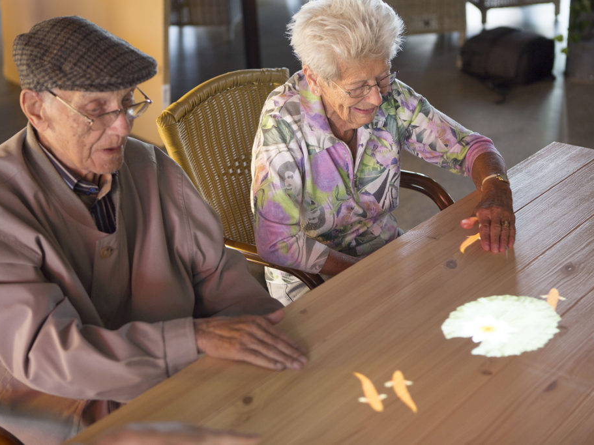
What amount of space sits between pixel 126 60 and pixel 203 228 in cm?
46

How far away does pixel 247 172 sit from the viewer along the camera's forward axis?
2.31 metres

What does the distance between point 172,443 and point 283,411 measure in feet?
0.70

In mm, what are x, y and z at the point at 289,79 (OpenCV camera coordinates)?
(-21, -417, 2031)

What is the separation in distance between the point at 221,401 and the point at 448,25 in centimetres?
495

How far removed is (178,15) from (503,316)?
488cm

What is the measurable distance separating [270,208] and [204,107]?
1.61ft

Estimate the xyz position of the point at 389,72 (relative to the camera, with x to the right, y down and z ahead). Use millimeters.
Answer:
(260, -421, 1953)

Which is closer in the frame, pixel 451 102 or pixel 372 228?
pixel 372 228

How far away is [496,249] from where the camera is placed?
1688 millimetres

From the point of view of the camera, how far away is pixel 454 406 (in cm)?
121

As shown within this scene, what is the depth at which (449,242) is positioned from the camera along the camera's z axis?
174 cm

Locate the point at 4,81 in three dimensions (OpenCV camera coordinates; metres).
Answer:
(-2.37, -1.14, 5.64)

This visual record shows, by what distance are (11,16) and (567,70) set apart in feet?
13.9

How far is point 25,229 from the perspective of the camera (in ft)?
4.51

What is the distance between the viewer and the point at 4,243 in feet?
4.49

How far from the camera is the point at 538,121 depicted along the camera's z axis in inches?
177

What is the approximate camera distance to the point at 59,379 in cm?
134

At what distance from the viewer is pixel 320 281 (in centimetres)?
194

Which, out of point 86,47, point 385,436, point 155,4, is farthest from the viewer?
point 155,4

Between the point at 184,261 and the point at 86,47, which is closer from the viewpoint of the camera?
the point at 86,47

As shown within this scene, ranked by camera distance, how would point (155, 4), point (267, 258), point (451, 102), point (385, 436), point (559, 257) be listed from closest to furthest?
1. point (385, 436)
2. point (559, 257)
3. point (267, 258)
4. point (155, 4)
5. point (451, 102)

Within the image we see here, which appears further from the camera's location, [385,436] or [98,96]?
[98,96]
